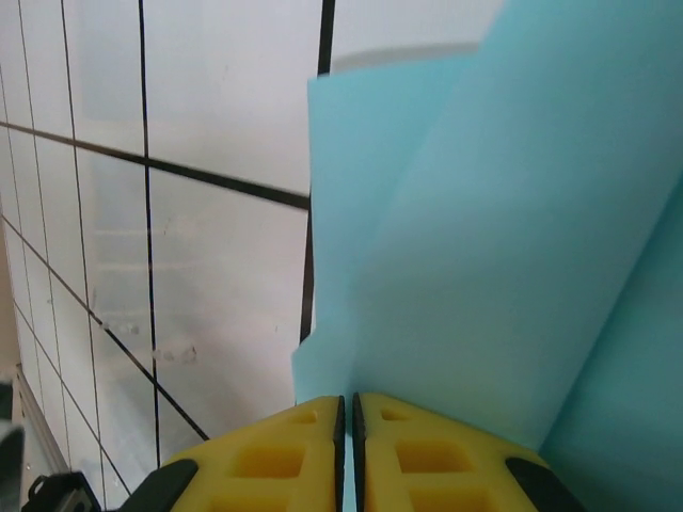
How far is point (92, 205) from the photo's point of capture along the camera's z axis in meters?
0.224

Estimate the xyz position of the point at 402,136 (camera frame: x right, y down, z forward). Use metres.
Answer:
(0.011, -0.022, 0.073)

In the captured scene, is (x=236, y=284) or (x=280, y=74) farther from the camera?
(x=236, y=284)

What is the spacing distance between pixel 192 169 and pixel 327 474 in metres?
0.111

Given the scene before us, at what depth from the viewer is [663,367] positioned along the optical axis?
56mm

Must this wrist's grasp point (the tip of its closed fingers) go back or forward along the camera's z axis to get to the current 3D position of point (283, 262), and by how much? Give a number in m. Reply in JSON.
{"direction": "forward", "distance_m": 0.019}

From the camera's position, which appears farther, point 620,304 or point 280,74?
point 280,74

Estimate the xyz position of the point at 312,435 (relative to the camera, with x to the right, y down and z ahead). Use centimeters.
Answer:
(-0.5, 2.9, 7.1)

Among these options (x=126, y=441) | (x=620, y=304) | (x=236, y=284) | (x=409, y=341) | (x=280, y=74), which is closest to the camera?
(x=620, y=304)

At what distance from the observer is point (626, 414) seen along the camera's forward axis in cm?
6.0

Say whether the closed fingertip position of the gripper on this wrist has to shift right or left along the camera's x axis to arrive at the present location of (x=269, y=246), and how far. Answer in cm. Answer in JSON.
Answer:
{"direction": "left", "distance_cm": 2.2}

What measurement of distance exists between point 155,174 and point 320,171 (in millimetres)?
98

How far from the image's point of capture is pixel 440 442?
0.069m

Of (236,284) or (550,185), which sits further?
(236,284)

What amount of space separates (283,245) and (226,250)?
0.029 metres

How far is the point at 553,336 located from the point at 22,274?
0.502 metres

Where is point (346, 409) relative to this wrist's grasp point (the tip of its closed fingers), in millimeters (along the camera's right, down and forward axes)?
(-1, 0, 3)

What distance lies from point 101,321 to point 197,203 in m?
0.146

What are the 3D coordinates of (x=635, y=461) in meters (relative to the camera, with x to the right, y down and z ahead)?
(0.042, 0.029, 0.060)

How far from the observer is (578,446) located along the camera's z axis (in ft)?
0.210

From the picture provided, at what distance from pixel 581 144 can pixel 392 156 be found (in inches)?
1.23

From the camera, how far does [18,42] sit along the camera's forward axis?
29.1cm

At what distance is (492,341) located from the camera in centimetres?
6.7

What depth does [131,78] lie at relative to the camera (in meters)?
0.165

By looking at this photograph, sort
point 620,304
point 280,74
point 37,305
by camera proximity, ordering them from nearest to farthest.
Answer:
point 620,304 < point 280,74 < point 37,305

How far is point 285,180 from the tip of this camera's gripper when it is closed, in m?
0.059

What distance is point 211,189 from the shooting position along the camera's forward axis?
0.437ft
